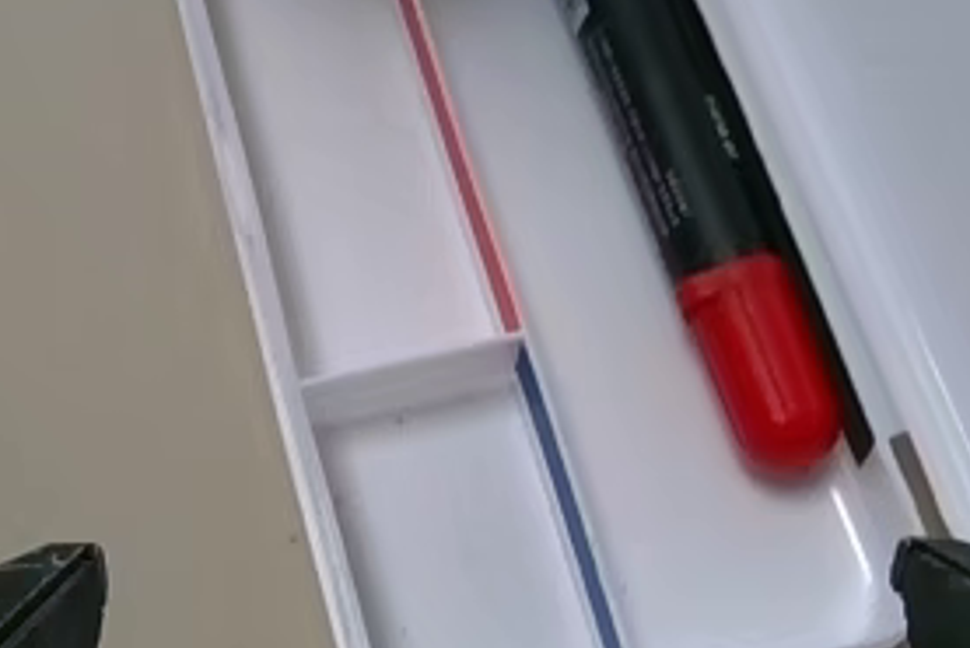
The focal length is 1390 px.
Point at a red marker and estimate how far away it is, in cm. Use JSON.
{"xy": [747, 320], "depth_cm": 21.6}
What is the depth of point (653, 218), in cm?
23.0
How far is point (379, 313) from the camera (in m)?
0.23
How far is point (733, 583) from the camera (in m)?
0.21
